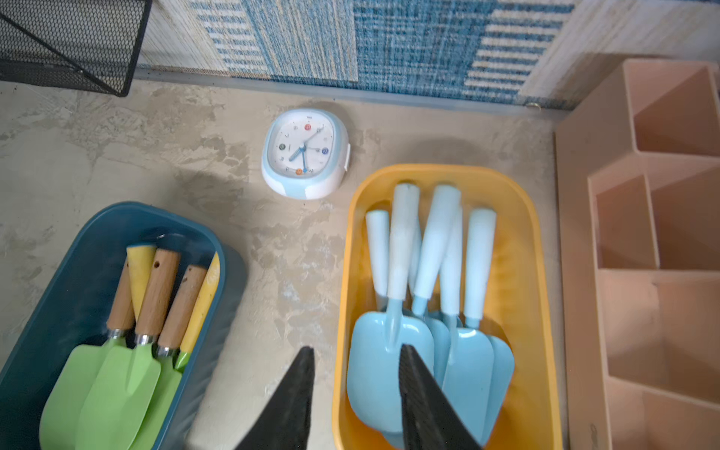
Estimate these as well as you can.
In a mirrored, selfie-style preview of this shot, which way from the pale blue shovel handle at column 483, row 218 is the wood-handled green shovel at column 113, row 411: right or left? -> right
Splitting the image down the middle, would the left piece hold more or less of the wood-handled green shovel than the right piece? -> more
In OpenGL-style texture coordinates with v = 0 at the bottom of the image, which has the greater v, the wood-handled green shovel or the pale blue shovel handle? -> the pale blue shovel handle
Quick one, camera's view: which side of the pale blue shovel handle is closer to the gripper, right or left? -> left
